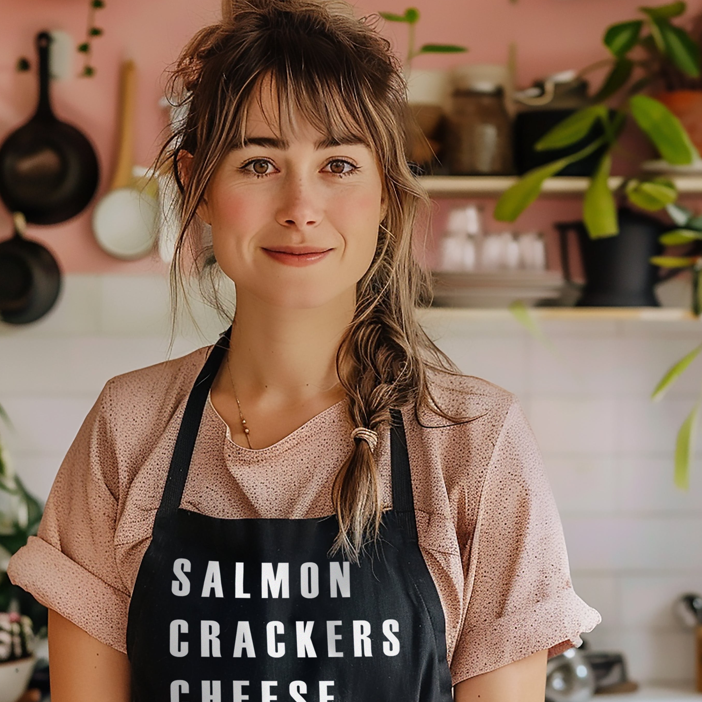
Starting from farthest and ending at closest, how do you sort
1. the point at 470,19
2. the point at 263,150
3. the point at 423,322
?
the point at 470,19
the point at 423,322
the point at 263,150

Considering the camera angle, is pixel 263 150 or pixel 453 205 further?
pixel 453 205

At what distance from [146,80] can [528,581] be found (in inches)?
65.4

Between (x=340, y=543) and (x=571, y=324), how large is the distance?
1379 millimetres

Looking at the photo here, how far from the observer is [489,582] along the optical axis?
1.07m

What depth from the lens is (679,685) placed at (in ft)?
7.58

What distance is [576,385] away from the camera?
7.69 feet

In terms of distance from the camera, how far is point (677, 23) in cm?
233

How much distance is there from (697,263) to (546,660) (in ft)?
4.02

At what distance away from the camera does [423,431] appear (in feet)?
3.66

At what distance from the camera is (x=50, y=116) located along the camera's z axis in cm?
229

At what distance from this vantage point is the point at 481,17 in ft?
7.62

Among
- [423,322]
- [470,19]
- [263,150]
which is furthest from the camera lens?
[470,19]

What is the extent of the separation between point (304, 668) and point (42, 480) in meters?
1.42

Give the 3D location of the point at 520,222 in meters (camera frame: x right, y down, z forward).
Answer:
(0.38, -0.29, 2.32)

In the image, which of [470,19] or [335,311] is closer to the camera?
[335,311]

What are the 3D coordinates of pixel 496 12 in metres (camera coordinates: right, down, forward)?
(0.32, -0.76, 2.32)

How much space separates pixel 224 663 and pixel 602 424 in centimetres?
146

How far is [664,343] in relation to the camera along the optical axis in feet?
7.66

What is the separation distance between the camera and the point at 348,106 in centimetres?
105

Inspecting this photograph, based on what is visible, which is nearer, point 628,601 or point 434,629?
point 434,629

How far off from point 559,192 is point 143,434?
127 cm

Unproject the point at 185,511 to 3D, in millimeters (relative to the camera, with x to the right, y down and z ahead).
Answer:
(-180, 174, 1121)
